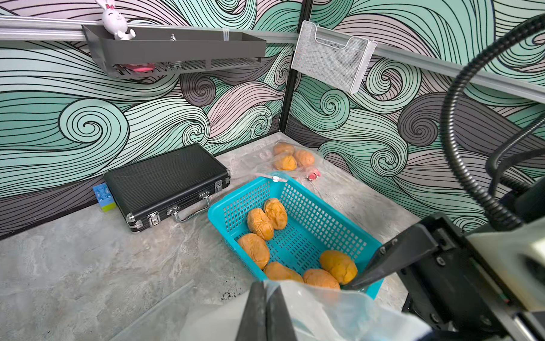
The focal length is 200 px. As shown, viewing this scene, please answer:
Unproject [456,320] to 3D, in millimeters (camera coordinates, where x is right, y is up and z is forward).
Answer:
(153, -117, 173)

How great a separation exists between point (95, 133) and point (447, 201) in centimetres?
108.8

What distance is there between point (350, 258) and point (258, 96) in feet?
2.174

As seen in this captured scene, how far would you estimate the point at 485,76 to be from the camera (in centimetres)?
54.0

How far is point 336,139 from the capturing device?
893 mm

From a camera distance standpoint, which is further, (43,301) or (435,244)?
(43,301)

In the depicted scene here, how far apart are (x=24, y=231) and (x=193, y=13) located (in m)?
0.654

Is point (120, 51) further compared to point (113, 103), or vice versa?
point (113, 103)

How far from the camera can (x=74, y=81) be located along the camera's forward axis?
1.415 feet

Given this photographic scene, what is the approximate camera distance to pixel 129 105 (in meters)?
0.532

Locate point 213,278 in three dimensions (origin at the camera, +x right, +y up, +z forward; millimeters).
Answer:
(-135, -230, 449)

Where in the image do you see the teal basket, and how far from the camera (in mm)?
(328,220), 531 mm

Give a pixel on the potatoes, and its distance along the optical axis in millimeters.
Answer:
[261, 224], 521 millimeters

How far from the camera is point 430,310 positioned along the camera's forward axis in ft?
0.614

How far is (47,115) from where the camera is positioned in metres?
0.424

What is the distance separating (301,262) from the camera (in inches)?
20.20

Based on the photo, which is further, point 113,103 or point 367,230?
point 367,230

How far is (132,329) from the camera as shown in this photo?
1.170 ft

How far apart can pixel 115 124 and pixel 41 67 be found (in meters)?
0.166
